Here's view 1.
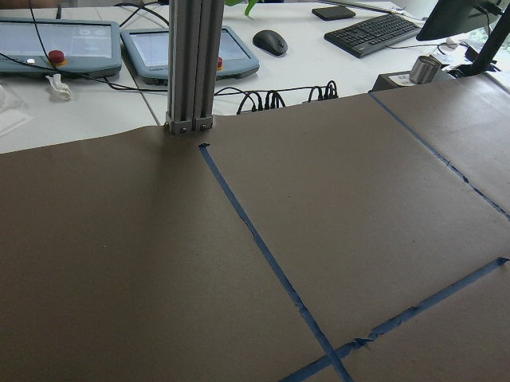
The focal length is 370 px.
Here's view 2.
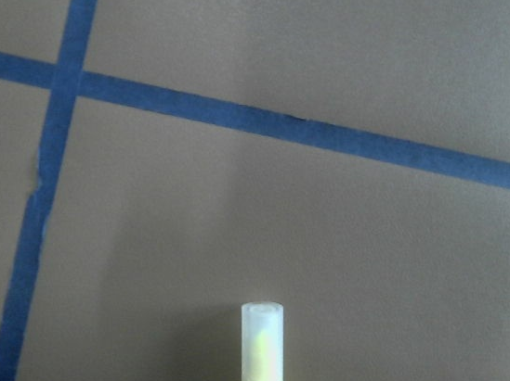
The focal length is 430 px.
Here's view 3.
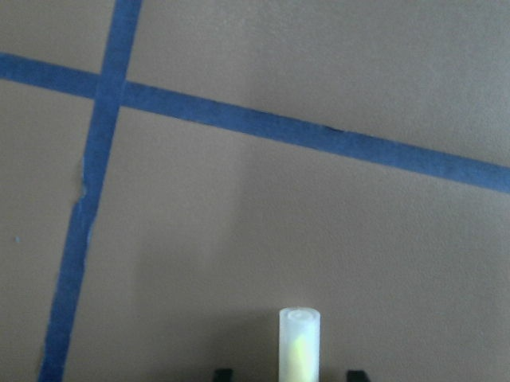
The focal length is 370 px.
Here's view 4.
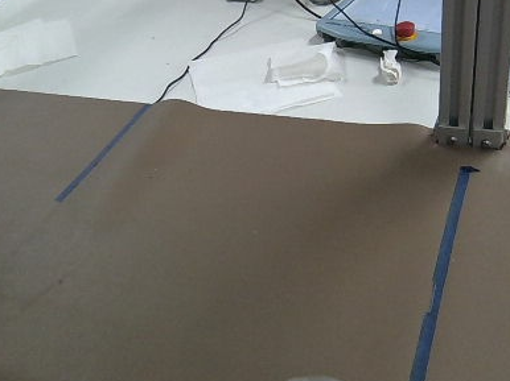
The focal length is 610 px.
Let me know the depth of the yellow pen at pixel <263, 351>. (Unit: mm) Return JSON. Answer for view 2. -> {"estimate_mm": 162}
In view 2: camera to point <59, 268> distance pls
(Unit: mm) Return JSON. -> {"estimate_mm": 167}
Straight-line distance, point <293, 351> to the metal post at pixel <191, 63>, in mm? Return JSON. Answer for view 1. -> {"estimate_mm": 372}
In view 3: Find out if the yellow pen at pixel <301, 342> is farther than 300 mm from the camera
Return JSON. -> {"estimate": false}
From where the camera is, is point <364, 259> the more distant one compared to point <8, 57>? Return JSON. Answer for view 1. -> {"estimate": false}
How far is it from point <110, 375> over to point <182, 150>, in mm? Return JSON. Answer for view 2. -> {"estimate_mm": 93}
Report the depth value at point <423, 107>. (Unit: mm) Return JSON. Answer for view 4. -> {"estimate_mm": 863}
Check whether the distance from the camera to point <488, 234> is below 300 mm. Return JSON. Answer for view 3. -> {"estimate": true}
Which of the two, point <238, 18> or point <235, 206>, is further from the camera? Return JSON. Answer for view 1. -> {"estimate": "point <238, 18>"}
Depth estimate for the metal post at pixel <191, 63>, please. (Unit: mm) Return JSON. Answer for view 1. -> {"estimate_mm": 491}
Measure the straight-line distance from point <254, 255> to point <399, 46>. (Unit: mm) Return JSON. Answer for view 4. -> {"estimate_mm": 541}
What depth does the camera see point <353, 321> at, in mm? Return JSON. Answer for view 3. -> {"estimate_mm": 152}
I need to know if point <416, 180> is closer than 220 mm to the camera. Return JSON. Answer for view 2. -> {"estimate": true}
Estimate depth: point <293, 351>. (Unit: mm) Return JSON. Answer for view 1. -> {"estimate_mm": 376}
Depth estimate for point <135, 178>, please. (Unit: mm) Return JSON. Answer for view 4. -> {"estimate_mm": 670}
